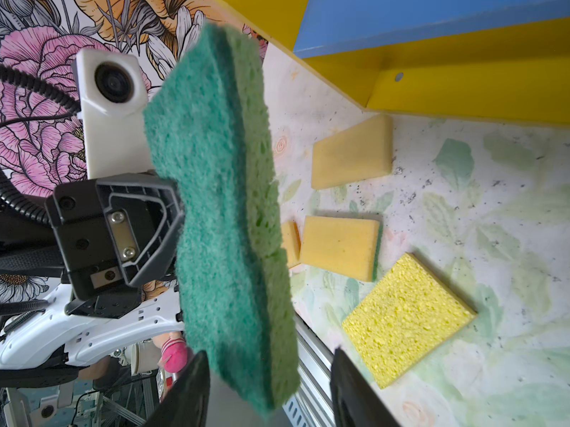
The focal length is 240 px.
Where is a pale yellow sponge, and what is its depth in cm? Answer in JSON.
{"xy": [410, 313], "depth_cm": 24.6}
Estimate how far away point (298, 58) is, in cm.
24.9
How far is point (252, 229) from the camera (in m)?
0.076
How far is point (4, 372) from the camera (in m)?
0.323
